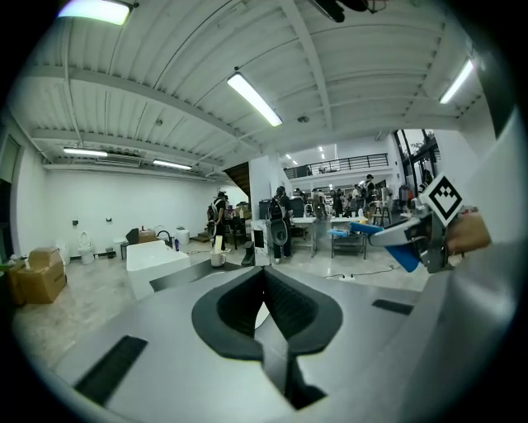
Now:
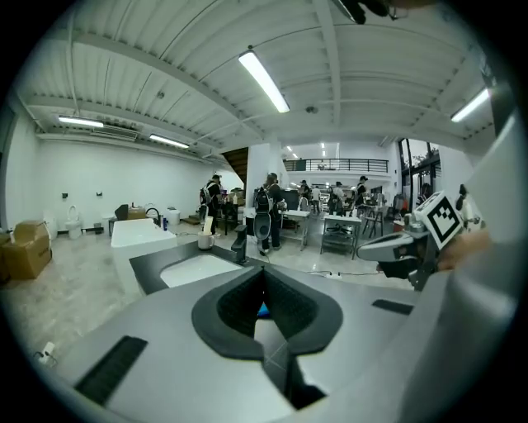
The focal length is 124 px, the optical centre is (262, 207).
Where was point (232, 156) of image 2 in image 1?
[233, 172]
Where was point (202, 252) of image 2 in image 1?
[215, 269]
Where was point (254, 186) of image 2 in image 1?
[258, 198]
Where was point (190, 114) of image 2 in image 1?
[189, 137]
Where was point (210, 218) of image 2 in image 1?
[220, 237]
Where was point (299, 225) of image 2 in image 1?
[307, 231]
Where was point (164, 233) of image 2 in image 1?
[176, 253]
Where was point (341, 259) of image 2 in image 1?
[353, 260]
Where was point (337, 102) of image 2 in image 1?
[326, 108]
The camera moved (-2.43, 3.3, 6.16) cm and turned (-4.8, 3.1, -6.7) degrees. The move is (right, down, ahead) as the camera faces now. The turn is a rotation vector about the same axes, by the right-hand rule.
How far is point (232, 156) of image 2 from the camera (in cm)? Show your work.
Same point in image 1: (233, 172)
Lens distortion: small
Without the rotation = (233, 172) rotated by (4.8, -3.1, 6.7) degrees = (230, 156)
Parallax in x = 230 - 232 = -2 px, too small to triangulate
Depth by eye ≈ 434.2 cm
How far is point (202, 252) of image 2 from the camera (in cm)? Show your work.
Same point in image 1: (215, 269)
Lens distortion: too large to triangulate
Depth by eye ≈ 65.1 cm
